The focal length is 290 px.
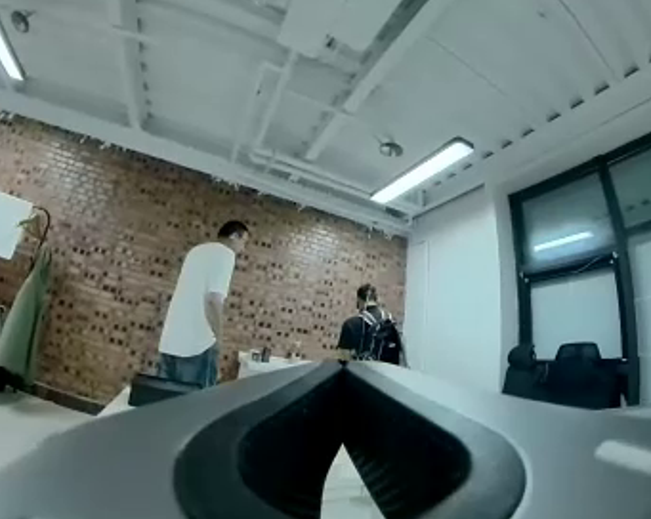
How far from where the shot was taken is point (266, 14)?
1.389 metres

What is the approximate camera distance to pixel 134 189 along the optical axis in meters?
2.358

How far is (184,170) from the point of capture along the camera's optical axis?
2.584 metres

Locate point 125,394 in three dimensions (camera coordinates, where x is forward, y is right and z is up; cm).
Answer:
(83.0, -66.9, -46.5)

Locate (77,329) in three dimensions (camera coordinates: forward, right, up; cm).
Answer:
(197.7, -205.2, -62.5)

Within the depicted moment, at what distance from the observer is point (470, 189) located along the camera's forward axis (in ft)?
8.855

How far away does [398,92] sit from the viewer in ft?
6.185

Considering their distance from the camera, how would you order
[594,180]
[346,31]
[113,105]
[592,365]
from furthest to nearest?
1. [113,105]
2. [594,180]
3. [592,365]
4. [346,31]

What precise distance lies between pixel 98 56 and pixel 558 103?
12.395 ft

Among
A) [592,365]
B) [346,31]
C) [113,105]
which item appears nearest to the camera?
[346,31]

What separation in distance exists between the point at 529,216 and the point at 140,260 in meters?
3.579

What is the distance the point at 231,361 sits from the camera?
248.5cm

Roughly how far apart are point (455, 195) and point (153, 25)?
3089mm

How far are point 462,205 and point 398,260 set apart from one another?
1039 millimetres

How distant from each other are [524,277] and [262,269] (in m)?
2.425

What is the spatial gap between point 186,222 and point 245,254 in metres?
0.632

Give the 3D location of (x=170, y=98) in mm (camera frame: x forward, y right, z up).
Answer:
(2236, -1450, 1457)

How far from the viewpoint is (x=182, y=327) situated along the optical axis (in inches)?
61.08

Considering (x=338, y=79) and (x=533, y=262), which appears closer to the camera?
(x=338, y=79)

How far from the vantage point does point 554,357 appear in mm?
1900

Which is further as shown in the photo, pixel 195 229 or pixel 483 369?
pixel 195 229

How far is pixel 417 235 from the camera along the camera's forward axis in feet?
11.105

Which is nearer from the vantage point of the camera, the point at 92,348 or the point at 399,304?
the point at 92,348
